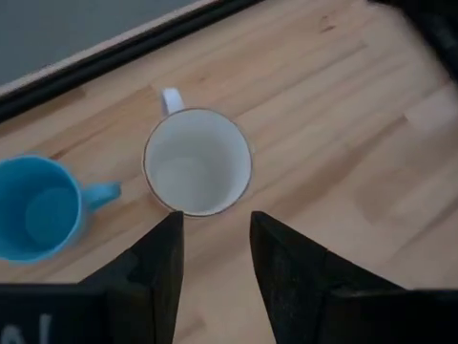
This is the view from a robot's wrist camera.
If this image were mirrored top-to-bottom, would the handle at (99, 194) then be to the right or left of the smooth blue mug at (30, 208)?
Right
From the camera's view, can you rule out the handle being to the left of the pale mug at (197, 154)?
No
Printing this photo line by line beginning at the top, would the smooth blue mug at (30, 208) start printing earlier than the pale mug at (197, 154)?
No
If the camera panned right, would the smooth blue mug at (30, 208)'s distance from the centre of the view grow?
Yes
